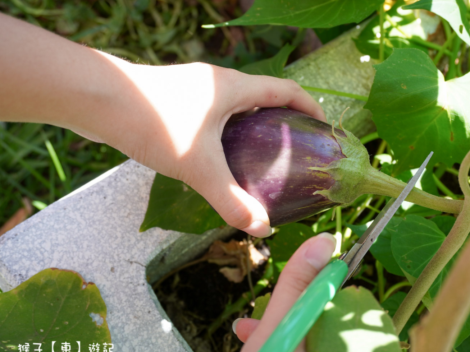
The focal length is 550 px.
| depth to point <396, 234> | 38.3 centimeters. |
| the green leaf at <421, 252> ↔ point <405, 111> distance | 10.4 centimeters. |
| camera depth of the green leaf at <421, 252> | 38.2 centimeters. |
